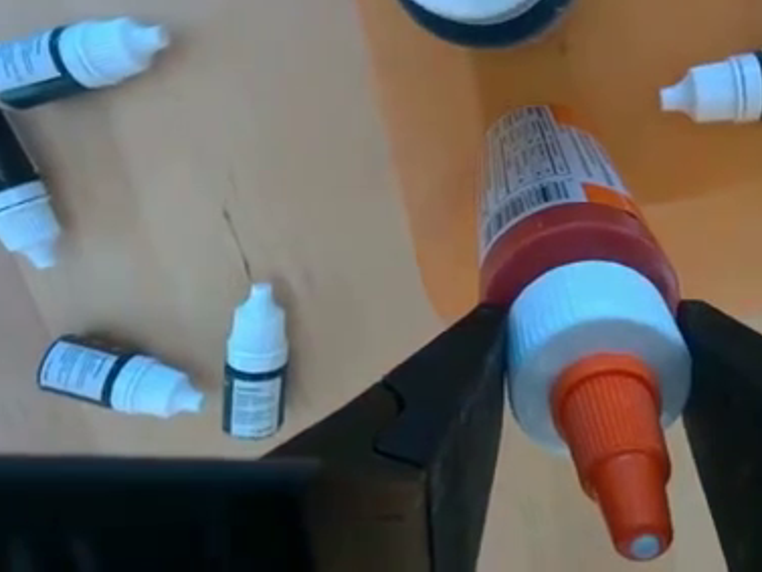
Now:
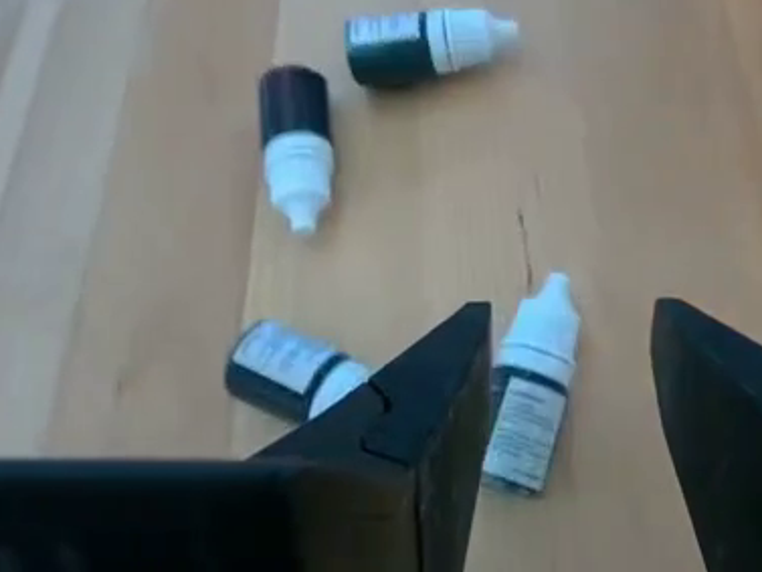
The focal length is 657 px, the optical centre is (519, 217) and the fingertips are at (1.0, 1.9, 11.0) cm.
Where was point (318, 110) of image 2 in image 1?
[10, 156]
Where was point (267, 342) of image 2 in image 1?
[61, 368]
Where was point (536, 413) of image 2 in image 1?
[258, 397]
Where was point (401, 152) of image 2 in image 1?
[101, 148]
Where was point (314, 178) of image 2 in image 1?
[35, 228]
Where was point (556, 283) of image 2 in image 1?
[260, 293]
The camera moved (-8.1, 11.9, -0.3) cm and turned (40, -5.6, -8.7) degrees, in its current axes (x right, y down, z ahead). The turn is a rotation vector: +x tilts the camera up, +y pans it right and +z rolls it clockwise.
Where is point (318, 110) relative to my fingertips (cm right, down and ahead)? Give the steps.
Match in image 1: (10, 156)
Lens distortion: small
Without the rotation = (10, 156) rotated by (-40, 5.6, 8.7) degrees = (19, 566)
Shift in y = 566 - 110 = 456 px
Pixels from centre = 566 - 217 = 349 px
Depth = (focal length · move down - pixels from centre · move ahead) / shift = (657 · 11.9 - 349 · (-0.3)) / 456 = (7818.3 - (-104.7)) / 456 = 7923 / 456 = 17.4 cm
Right of the camera = (x - centre x) · depth / focal length = (318 - 519) · 17.4 / 657 = -5.3 cm
Down from the camera = (y - centre y) · depth / focal length = (110 - 217) · 17.4 / 657 = -2.8 cm
From the fingertips = (right, down, depth) - fingertips = (-5.3, -2.8, 17.4) - (1.0, 1.9, 11.0) = (-6.3, -4.7, 6.4) cm
Between the fingers? no
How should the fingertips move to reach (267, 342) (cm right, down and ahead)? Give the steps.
Match in image 1: (61, 368)
Lens distortion: small
Without the rotation = (61, 368) rotated by (-40, 5.6, 8.7) degrees = (-113, 903)
Shift in y = 903 - 342 = 561 px
Pixels from centre = 903 - 217 = 686 px
Depth = (focal length · move down - pixels from centre · move ahead) / shift = (657 · 11.9 - 686 · (-0.3)) / 561 = (7818.3 - (-205.8)) / 561 = 8024.1 / 561 = 14.3 cm
Right of the camera = (x - centre x) · depth / focal length = (267 - 519) · 14.3 / 657 = -5.5 cm
Down from the camera = (y - centre y) · depth / focal length = (342 - 217) · 14.3 / 657 = 2.7 cm
From the fingertips = (right, down, depth) - fingertips = (-5.5, 2.7, 14.3) - (1.0, 1.9, 11.0) = (-6.5, 0.8, 3.3) cm
Between the fingers? no
